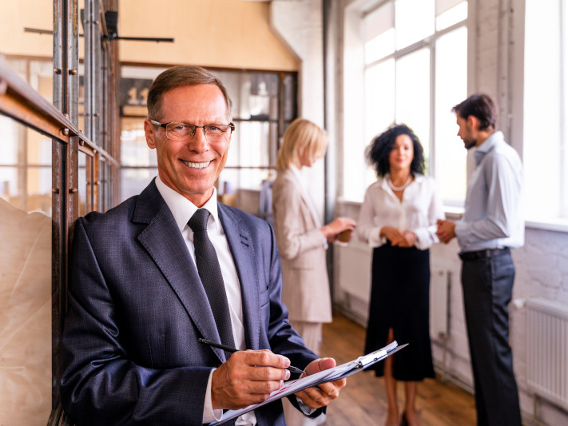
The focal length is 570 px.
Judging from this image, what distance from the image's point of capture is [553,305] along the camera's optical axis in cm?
294

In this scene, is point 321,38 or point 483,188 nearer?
point 483,188

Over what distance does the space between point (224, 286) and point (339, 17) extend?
5.73 m

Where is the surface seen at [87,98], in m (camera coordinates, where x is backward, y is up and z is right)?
(-1.74, 0.35, -0.60)

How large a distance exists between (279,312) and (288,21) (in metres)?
5.40

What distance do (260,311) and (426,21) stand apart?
4246mm

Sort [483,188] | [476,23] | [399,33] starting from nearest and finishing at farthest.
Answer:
[483,188], [476,23], [399,33]

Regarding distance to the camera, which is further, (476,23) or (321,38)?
(321,38)

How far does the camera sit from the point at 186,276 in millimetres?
1196

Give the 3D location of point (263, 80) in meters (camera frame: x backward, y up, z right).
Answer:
(-6.42, 1.50, -0.23)

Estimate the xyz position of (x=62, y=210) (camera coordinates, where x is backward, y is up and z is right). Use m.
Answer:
(-1.07, 0.00, -0.42)

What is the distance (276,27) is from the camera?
20.6 feet

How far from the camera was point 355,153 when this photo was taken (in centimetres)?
645

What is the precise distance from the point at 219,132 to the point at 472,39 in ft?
9.76

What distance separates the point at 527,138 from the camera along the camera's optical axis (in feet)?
10.8

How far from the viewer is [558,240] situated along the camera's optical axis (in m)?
3.04

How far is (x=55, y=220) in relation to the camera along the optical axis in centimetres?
102

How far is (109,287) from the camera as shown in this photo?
113cm

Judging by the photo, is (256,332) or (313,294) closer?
(256,332)

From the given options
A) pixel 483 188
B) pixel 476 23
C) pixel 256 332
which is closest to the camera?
pixel 256 332

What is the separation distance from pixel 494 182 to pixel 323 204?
3.80 meters

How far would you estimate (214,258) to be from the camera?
1.27m

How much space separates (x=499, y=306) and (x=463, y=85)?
7.04ft
